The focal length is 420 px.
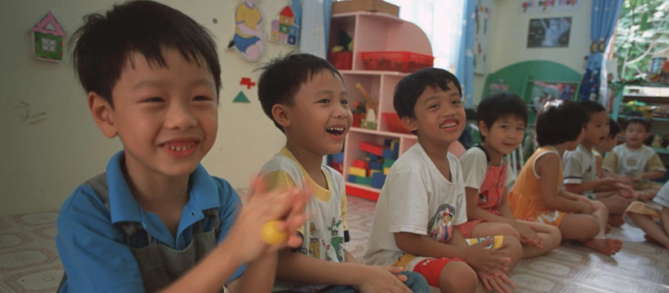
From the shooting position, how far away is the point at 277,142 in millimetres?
2672

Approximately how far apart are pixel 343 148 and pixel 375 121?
0.30m

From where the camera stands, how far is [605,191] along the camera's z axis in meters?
2.39

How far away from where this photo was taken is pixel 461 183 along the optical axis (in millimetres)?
1333

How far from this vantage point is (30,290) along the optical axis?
112 centimetres

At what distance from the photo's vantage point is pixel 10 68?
158cm

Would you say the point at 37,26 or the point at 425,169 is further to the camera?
the point at 37,26

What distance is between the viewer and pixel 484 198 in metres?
1.61

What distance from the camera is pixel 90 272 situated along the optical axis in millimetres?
540

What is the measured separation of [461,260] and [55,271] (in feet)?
3.90

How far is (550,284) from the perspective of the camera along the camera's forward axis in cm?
145

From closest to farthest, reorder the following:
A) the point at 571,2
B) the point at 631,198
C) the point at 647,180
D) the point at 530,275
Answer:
the point at 530,275
the point at 631,198
the point at 647,180
the point at 571,2

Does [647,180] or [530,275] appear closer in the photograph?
[530,275]

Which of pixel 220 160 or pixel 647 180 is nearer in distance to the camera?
pixel 220 160

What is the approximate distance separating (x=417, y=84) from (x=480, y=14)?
3680 mm

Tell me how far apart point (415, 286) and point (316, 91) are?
1.60 ft

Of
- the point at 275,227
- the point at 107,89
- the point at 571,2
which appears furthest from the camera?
the point at 571,2

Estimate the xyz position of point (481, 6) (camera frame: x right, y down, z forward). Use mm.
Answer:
(1585, -1509, 4508)

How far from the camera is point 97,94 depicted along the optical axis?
0.62 meters

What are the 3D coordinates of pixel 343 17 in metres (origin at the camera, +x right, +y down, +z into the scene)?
(0.06, -0.85, 2.74)

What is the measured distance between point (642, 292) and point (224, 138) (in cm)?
197

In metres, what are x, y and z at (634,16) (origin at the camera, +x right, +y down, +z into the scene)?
(3.10, -1.35, 4.32)

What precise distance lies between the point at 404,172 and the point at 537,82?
4.20 metres
